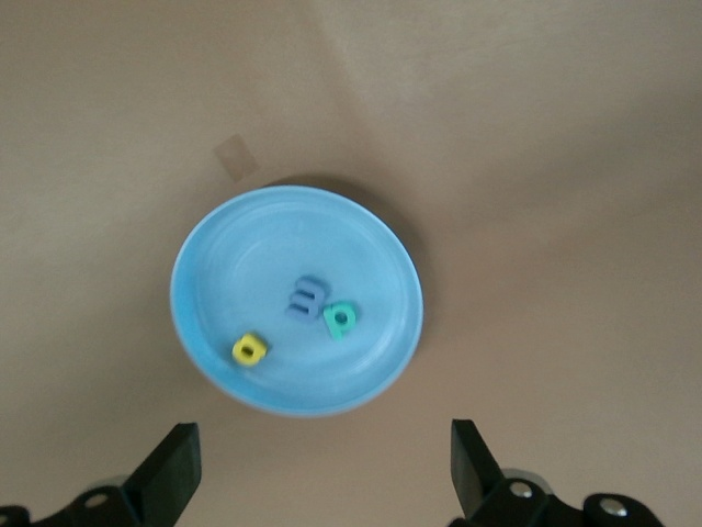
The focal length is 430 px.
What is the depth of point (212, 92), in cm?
30.1
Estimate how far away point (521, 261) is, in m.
0.340
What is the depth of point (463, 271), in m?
0.344
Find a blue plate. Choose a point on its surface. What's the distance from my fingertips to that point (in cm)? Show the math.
Where the fingertips would meet: at (327, 429), depth ≈ 16.4 cm
Blue plate: at (274, 236), depth ≈ 33.2 cm
Ahead = object depth − fingertip depth = 33.2 − 16.4 = 16.8 cm
Right of the fingertips ≈ -5.2 cm
Down from the fingertips ≈ -8.7 cm
Straight-line distance = √(ahead² + right² + down²) = √(16.8² + (-5.2)² + (-8.7)²) = 19.6 cm
